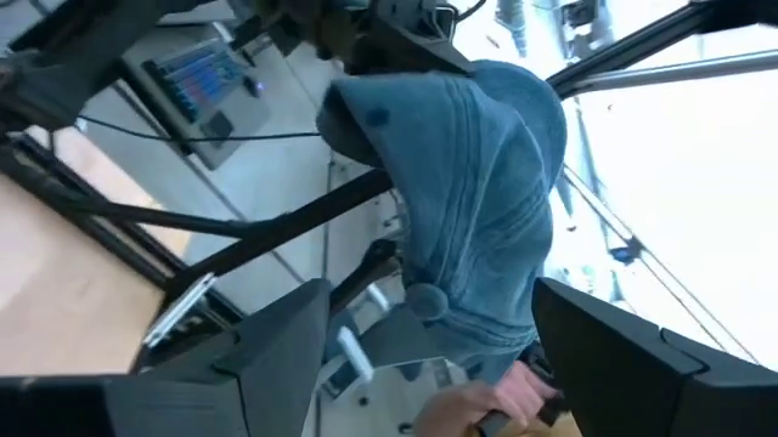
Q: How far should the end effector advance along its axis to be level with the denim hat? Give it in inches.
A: ~4 inches
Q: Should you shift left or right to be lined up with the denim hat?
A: right
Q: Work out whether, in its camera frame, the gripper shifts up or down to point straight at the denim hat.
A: up
